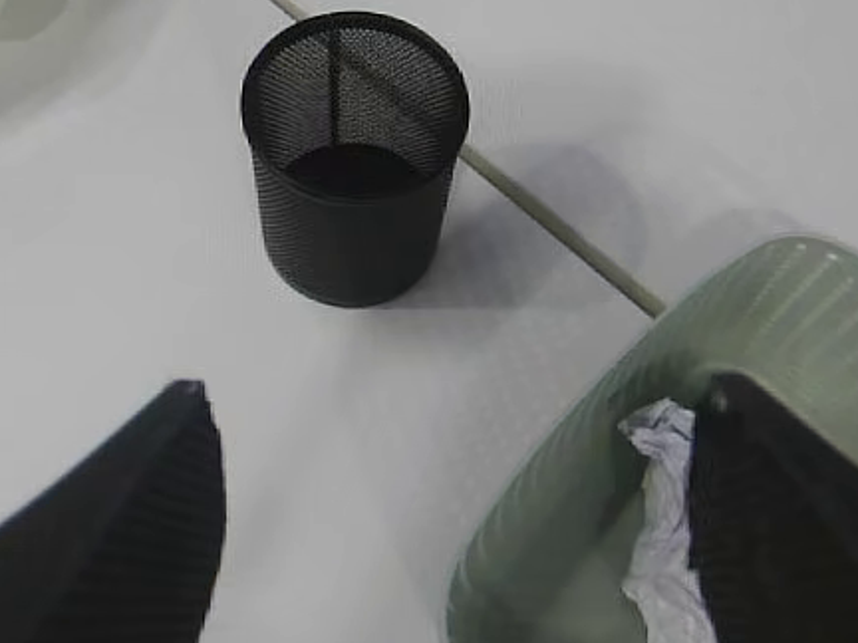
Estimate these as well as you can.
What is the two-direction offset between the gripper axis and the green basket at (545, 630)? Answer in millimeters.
right: 36 mm; down: 219 mm
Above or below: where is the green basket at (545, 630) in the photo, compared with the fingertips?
below
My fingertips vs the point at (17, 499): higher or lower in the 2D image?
higher
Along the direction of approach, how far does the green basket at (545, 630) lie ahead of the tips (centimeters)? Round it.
16 cm
